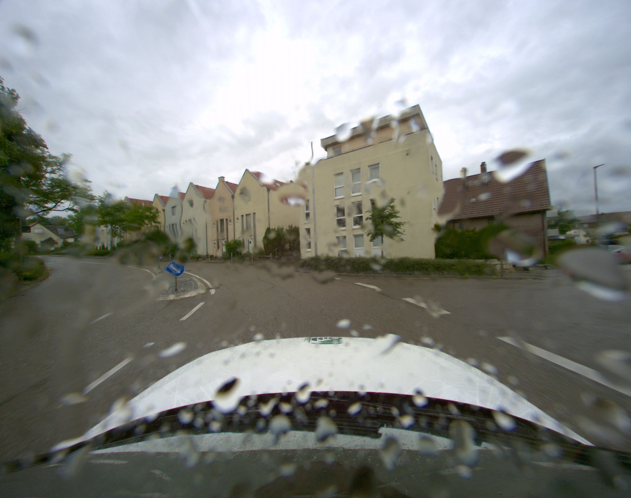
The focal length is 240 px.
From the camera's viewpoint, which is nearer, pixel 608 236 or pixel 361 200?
pixel 361 200

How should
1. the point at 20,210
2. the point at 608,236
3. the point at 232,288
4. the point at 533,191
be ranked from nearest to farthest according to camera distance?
1. the point at 232,288
2. the point at 20,210
3. the point at 533,191
4. the point at 608,236

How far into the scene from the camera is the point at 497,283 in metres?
9.69

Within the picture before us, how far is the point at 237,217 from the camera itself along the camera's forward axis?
29084 millimetres

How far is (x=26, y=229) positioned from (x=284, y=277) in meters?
20.1

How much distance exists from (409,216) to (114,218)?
1518 inches

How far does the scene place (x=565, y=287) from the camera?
8.78 meters

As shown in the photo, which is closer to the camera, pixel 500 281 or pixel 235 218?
pixel 500 281

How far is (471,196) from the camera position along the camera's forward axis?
89.8 ft

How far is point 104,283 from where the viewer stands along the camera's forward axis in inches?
500

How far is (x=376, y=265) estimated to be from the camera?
12.2m

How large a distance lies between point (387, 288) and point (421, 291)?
1.07 meters

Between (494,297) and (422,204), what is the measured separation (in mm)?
11700

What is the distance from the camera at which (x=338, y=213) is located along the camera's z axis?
24033 mm

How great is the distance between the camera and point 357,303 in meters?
6.19

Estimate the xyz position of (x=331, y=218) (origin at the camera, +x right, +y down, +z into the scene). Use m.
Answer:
(1.04, -2.63, 21.39)

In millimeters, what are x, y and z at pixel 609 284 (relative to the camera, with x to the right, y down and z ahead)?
(12206, 1553, 9957)

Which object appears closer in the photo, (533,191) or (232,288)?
(232,288)

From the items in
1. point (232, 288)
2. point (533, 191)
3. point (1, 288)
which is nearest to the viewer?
point (232, 288)

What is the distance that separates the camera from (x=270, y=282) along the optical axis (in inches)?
413

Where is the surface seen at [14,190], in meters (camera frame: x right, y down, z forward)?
(-17.20, -3.17, 13.29)

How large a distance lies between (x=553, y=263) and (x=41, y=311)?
3270cm

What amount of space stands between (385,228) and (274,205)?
1696 cm
